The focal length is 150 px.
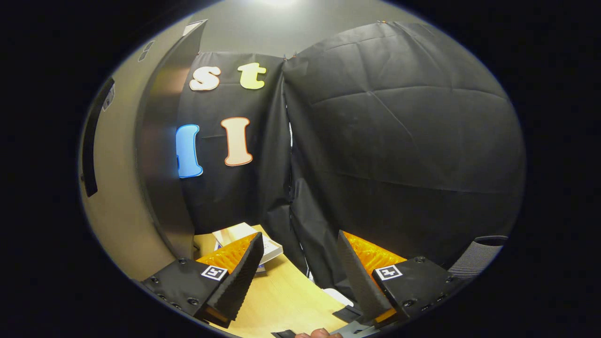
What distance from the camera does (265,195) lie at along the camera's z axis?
0.89m

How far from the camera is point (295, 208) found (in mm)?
900

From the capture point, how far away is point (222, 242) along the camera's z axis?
45.2 cm

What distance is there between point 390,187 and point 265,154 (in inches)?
27.19

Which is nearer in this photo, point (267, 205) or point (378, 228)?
point (378, 228)

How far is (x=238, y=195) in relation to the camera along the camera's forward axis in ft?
2.60

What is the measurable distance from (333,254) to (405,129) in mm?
805

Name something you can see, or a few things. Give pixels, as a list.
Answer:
- tabletop (286, 300)

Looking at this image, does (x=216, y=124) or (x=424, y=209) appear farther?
(x=216, y=124)

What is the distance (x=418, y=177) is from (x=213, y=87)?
1037 mm

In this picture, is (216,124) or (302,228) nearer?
(216,124)

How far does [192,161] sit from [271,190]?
19.57 inches

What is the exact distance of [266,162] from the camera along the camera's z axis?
87.5 centimetres

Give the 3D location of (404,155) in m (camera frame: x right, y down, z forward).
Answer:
(0.321, -0.059, 0.382)

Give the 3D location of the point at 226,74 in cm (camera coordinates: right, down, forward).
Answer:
(-44.6, -66.3, 62.8)

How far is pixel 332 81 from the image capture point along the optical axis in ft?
1.72

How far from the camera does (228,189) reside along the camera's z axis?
752 mm

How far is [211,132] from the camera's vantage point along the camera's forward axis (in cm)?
65.1
